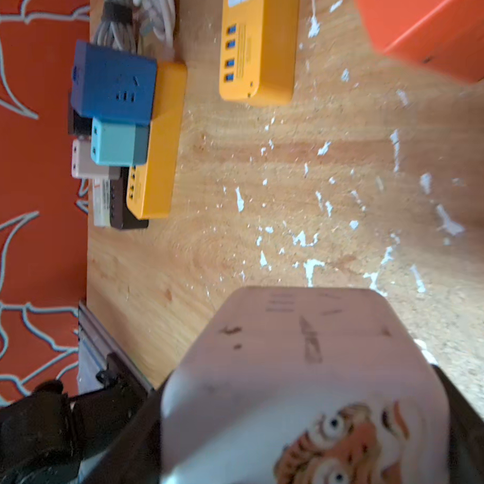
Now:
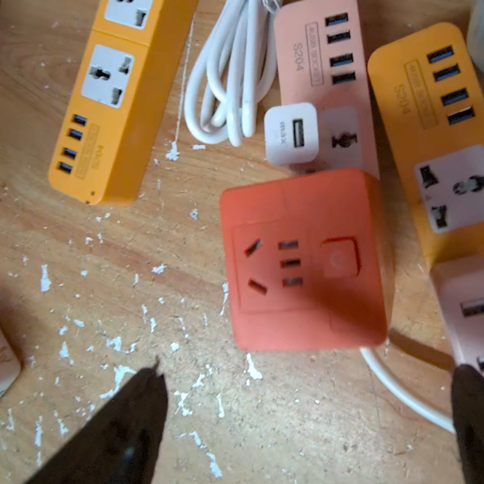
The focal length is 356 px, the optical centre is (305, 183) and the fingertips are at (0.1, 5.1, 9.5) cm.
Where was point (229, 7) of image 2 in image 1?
out of view
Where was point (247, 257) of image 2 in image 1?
out of view
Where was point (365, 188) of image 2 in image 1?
out of view
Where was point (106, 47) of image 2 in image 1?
out of view
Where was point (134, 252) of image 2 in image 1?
[299, 143]
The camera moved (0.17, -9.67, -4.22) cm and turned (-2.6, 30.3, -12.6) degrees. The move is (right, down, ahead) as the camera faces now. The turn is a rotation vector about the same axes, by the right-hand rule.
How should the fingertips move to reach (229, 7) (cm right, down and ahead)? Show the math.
Same point in image 1: out of view, so can't triangulate
Estimated depth: about 20.5 cm
Right of the camera: about -4.4 cm
Down from the camera: about -9.4 cm
Offset = (right, down, depth) - fingertips = (-4.4, -9.4, 20.5) - (0.1, 5.1, 9.5) = (-4.5, -14.5, 11.0) cm
Would closing now pinch that exact spot? no
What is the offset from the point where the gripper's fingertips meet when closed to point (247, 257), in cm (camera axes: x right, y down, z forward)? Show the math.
Same point in image 1: out of view, so can't triangulate
Estimated depth: about 13.7 cm
Right of the camera: about -2.2 cm
Down from the camera: about 2.7 cm
Offset = (right, down, depth) - fingertips = (-2.2, 2.7, 13.7) - (0.1, 5.1, 9.5) = (-2.3, -2.4, 4.2) cm
Would closing now pinch that exact spot? no
